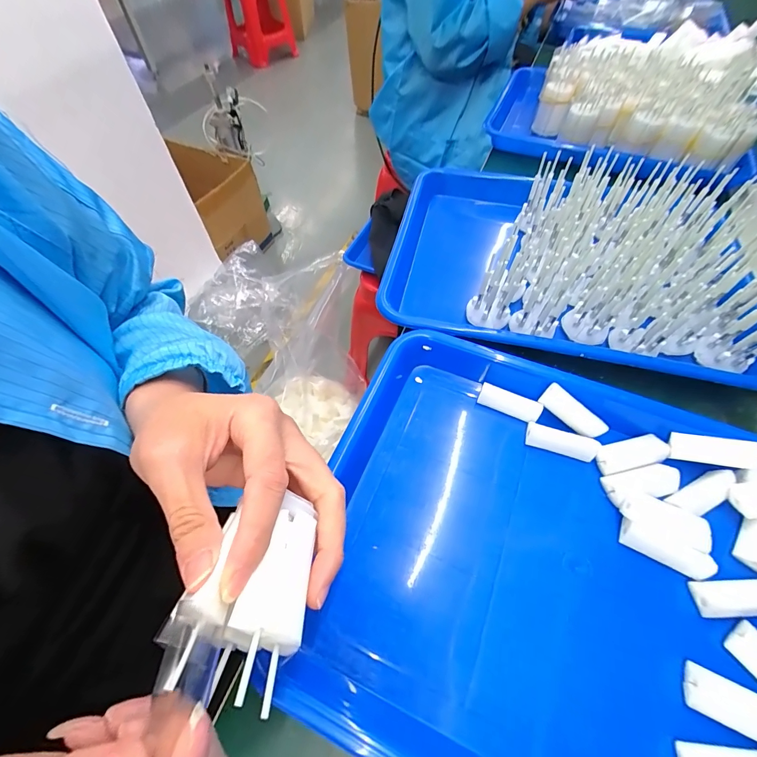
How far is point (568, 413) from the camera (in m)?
0.256
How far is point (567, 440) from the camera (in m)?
0.256
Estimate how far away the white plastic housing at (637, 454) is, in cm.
25.3
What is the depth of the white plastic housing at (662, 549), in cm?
22.1
